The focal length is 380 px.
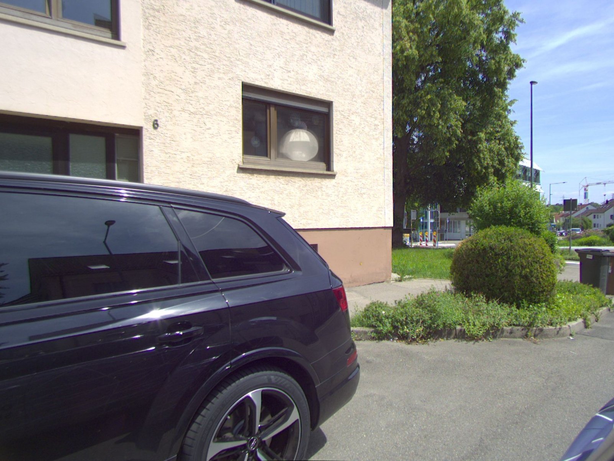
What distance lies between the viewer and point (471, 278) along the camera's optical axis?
6.08 m

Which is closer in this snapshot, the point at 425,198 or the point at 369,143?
the point at 369,143

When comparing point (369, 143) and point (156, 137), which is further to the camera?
point (369, 143)

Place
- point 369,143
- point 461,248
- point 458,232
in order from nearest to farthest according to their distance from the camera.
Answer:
point 461,248, point 369,143, point 458,232

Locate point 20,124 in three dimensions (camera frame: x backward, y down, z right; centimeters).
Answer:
(-476, -129, -363)

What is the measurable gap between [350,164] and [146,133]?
3.94 m

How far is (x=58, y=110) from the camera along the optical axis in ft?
15.8

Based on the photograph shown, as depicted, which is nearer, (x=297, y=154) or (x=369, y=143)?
(x=297, y=154)

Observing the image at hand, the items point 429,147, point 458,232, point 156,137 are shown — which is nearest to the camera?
point 156,137

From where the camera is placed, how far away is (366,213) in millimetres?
8015

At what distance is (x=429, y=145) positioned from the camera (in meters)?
16.7

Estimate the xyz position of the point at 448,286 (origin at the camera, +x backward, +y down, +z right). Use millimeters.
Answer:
(-6435, 902, 2379)

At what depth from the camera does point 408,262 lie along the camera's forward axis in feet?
38.0

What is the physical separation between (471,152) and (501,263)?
12927 millimetres

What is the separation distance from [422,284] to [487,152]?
1034 cm

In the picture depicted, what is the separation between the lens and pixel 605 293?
23.0 feet

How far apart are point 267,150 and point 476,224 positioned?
897cm

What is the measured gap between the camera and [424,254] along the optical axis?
1380 cm

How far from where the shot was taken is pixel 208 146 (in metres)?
6.01

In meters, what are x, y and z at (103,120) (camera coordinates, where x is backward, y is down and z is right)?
(-5.11, -1.43, -2.76)

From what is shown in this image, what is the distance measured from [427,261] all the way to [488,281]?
615 cm

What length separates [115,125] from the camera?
5.29m

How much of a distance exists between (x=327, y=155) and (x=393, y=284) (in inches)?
116
